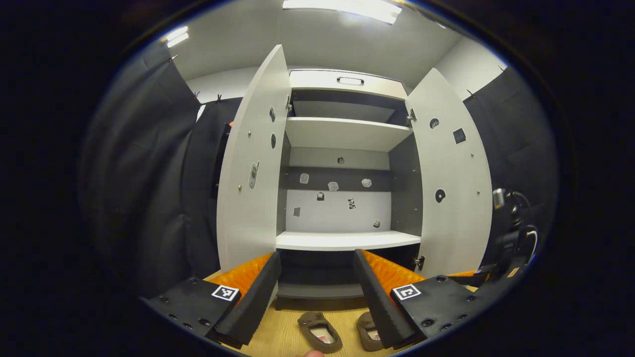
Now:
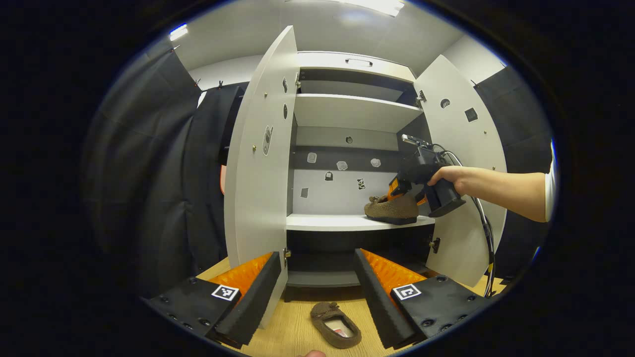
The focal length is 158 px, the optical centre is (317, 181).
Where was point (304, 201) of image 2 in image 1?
[296, 219]
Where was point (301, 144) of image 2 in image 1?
[294, 164]
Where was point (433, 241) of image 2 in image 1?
[418, 259]
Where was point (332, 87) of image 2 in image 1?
[325, 107]
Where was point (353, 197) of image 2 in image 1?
[344, 216]
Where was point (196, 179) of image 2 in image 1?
[195, 193]
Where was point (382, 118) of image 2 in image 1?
[372, 139]
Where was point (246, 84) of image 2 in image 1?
[244, 99]
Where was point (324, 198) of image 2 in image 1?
[316, 217]
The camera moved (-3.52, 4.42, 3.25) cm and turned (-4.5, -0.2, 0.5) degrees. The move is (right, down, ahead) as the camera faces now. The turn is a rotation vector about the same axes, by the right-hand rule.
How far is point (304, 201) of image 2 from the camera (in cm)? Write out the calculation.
Match in image 1: (296, 219)
Lens distortion: too large to triangulate
Estimated depth ≈ 69.4 cm
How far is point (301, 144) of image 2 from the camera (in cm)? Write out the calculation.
Match in image 1: (294, 164)
Lens distortion: small
Corrected for the turn = (294, 164) rotated by (4.5, 0.2, -0.5) degrees = (294, 152)
Parallax in y = 152 - 144 = 8 px, too small to triangulate
Estimated depth ≈ 69.7 cm
